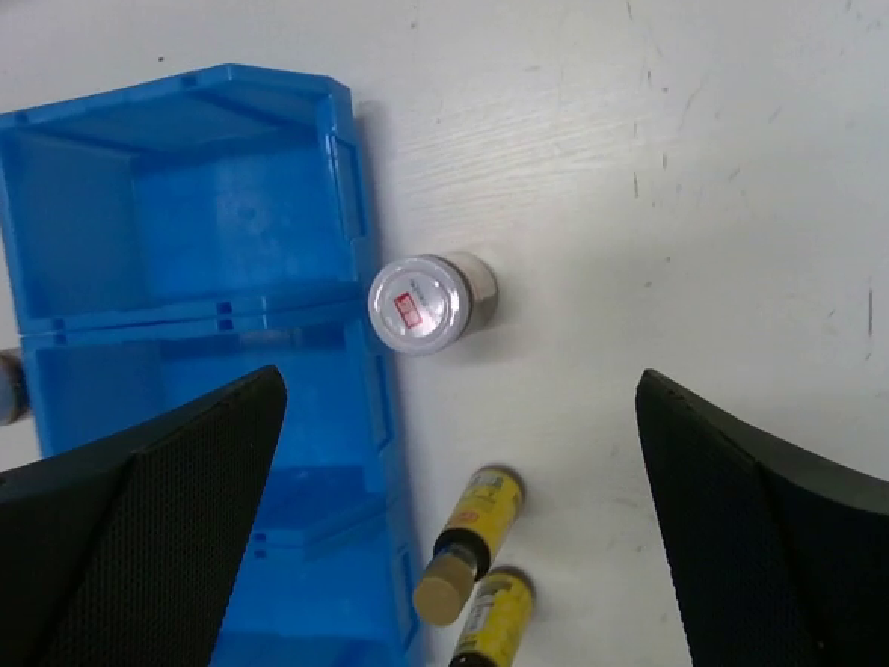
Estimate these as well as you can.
(1) Relative to the hand, does the white-lidded jar at (430,301) fall on the left or right?
Solution: Left
(2) Is the gripper currently to the right of the blue three-compartment bin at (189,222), so that it must move left?
Solution: Yes
(3) Does the glossy yellow label at (488,509) lie closer than 60 cm to the tips of the claw?
Solution: Yes
(4) How far ahead along the tool axis is the white-lidded jar at (430,301) from the TCP?
Solution: 14.7 cm
(5) What is the remaining forward travel for the fingers to reach the blue three-compartment bin?
Solution: 28.8 cm
